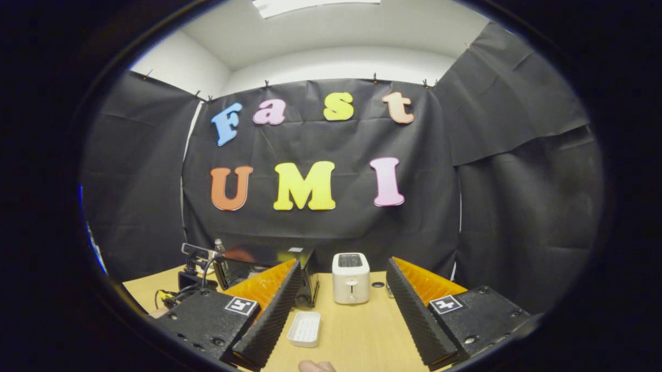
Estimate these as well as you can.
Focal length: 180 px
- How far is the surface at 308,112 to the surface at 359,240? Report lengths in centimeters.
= 92.8
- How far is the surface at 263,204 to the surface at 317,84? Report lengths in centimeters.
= 99.1
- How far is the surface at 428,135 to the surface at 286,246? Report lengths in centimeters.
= 114.2
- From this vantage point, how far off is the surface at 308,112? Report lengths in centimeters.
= 103.2
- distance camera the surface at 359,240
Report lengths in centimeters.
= 88.1
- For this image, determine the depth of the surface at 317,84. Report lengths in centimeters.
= 107.0
